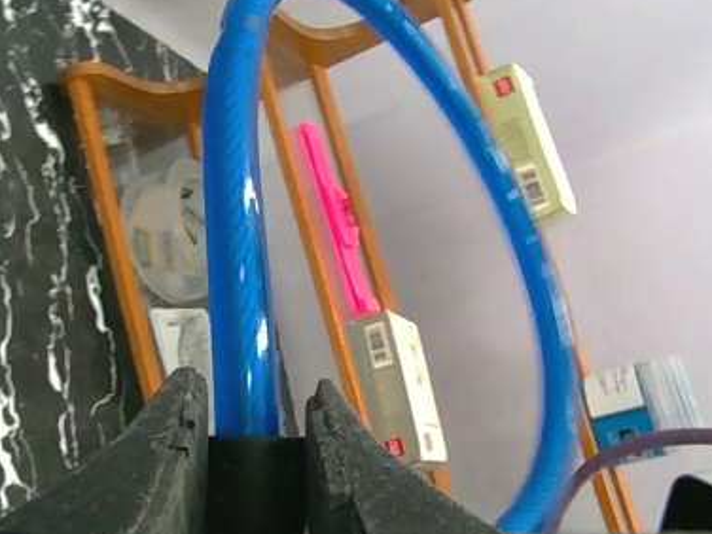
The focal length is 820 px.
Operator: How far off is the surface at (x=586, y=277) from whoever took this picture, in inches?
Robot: 31.9 inches
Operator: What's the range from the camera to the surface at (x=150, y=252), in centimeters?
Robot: 62.2 centimeters
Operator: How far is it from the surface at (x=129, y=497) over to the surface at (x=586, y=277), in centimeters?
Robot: 76.4 centimeters
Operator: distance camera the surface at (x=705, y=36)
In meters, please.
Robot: 0.806 meters
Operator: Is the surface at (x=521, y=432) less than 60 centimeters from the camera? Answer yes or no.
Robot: No
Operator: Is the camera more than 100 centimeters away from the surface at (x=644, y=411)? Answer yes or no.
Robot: No
